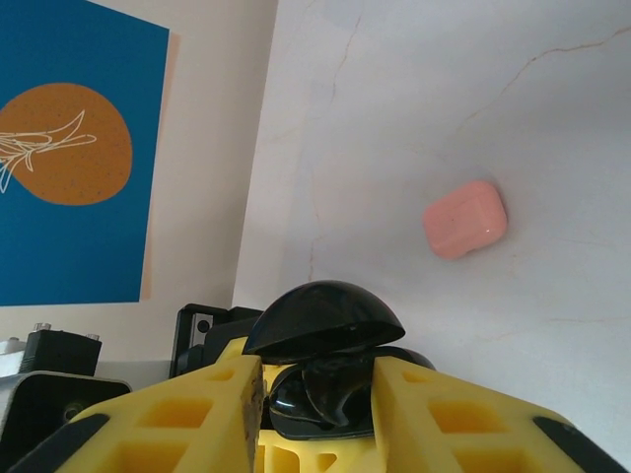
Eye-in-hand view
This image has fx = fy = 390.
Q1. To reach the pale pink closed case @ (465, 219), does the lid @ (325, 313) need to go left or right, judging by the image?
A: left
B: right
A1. B

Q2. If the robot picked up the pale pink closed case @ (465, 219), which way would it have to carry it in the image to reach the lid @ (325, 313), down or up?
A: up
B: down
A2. B

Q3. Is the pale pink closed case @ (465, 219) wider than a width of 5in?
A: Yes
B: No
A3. B

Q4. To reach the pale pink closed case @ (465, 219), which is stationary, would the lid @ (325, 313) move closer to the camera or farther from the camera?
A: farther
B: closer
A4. A

